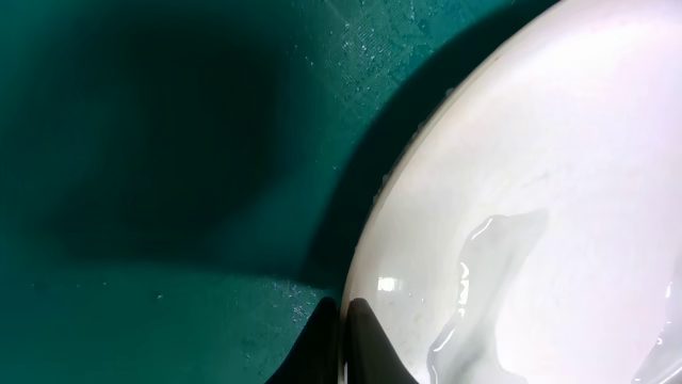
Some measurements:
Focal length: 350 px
1. Determine if the end effector, advanced 0.4 in along its pointing direction, would still be short of the turquoise tray at <352, 43>. (yes/no)
yes
2. If the jaws kept going straight ahead, would they pass within 1 in of the turquoise tray at <352, 43>? (yes/no)
no
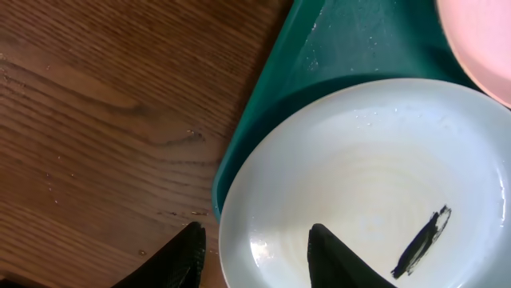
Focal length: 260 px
3. Determine if the end effector, advanced 1 in along its pointing direction, would still be short of the turquoise tray at <320, 55>. (yes/no)
yes
4. If the jaws kept going straight ahead, would they pass within 1 in of the pale blue plate at <375, 176>? (yes/no)
no
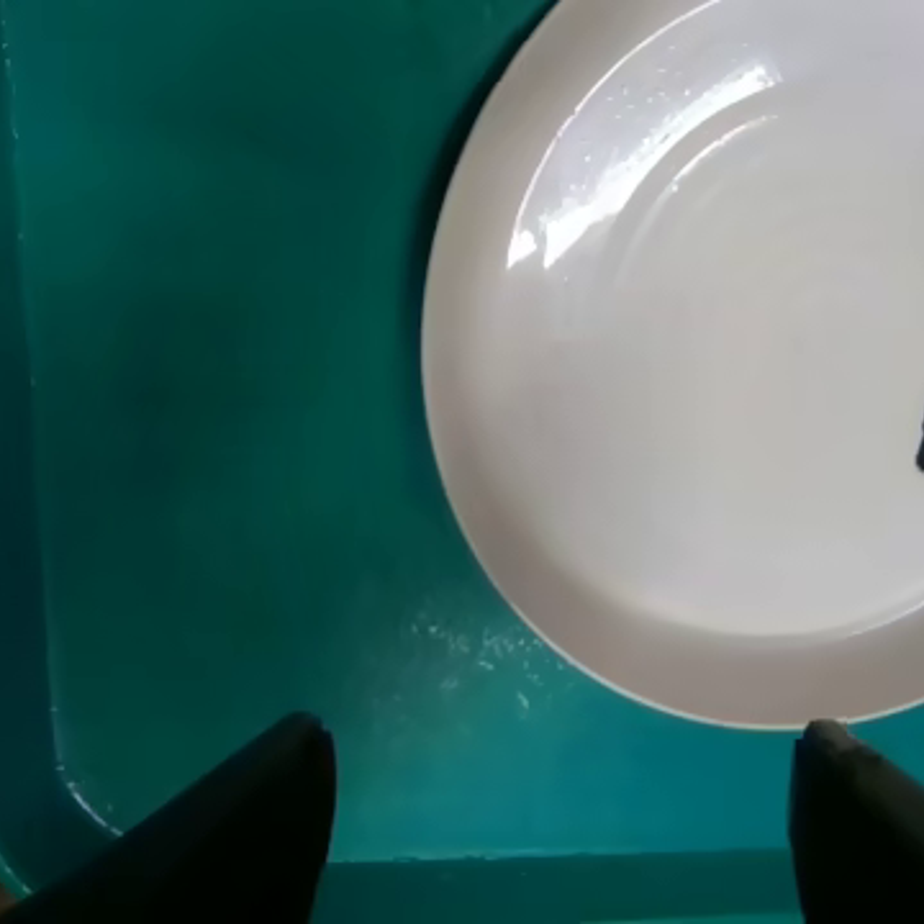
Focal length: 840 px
5. Determine if the end effector, advanced 2 in along its pointing direction, would still be short of the tray at <175, 386>. (yes/no)
yes
6. If the jaws kept going straight ahead, would they pass within 1.1 in of the plate at <768, 386>? (yes/no)
no
